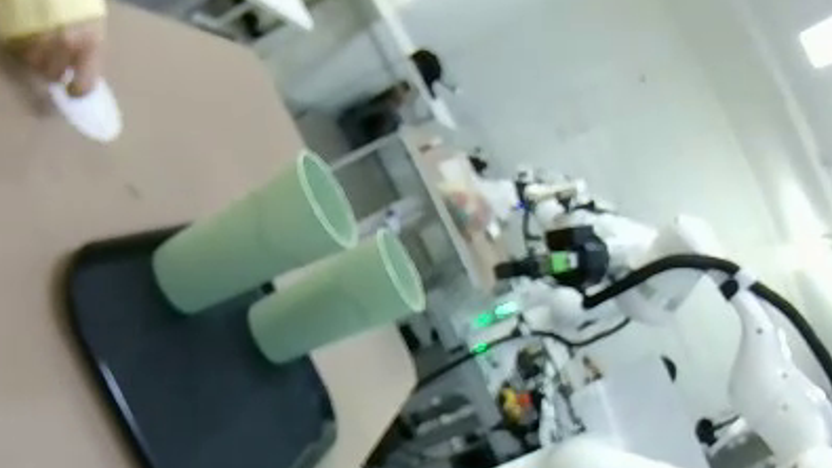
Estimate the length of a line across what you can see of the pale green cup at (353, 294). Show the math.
Actual size ≈ 17.6 cm
Edges: (256, 343), (414, 264)
Size in the image = √((414 - 256)² + (343 - 264)²) = 177 px
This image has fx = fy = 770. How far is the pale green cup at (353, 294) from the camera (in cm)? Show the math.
Distance from the camera = focal length · actual size / size in the image = 770 · 17.6 / 177 = 76.6 cm
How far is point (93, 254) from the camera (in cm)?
56.3
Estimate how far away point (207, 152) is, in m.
0.855
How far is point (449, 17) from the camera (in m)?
4.198
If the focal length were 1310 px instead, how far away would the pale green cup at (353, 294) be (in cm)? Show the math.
Distance from the camera = focal length · actual size / size in the image = 1310 · 17.6 / 177 = 130.3 cm
